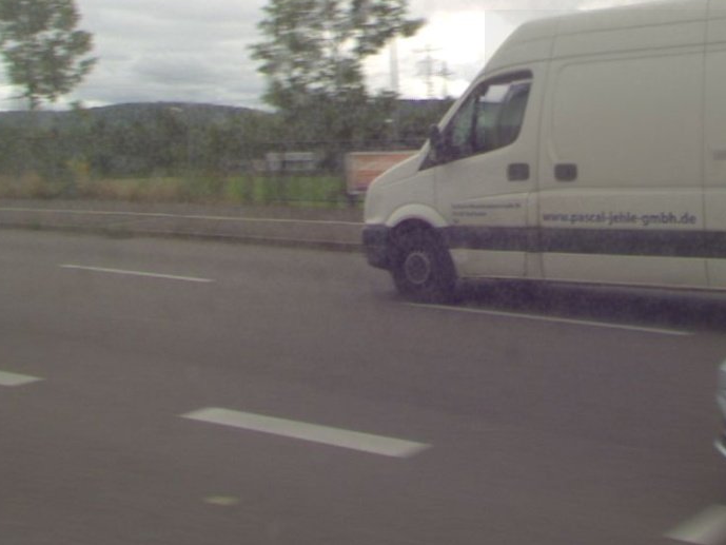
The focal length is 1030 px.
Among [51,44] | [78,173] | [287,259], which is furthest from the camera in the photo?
[51,44]

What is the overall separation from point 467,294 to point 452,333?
1.19 metres

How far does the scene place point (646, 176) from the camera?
8.22 metres

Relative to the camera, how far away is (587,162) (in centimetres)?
860

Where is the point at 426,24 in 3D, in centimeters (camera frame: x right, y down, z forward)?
(168, -631, 2690)

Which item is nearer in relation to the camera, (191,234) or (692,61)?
(692,61)

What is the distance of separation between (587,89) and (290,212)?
11.8 metres

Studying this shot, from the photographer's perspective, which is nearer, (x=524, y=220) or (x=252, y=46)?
(x=524, y=220)

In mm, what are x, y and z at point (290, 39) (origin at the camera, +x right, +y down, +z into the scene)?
(-1440, -4458, 20416)

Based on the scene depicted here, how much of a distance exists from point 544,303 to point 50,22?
882 inches

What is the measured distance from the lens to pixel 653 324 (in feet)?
28.5

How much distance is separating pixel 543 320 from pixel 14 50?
903 inches

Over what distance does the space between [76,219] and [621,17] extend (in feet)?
46.7

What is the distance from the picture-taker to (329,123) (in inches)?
853

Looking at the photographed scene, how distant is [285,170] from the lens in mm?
21711

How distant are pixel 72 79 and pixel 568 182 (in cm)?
2284

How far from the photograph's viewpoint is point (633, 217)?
27.3 ft

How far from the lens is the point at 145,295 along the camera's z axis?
10818mm

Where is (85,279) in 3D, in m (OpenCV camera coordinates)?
(-3.16, 0.06, 12.16)

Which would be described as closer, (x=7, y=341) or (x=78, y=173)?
(x=7, y=341)

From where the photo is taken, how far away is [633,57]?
829 centimetres

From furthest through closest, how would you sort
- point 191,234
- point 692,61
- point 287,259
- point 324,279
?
point 191,234 > point 287,259 > point 324,279 > point 692,61

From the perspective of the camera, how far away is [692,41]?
7.94 meters
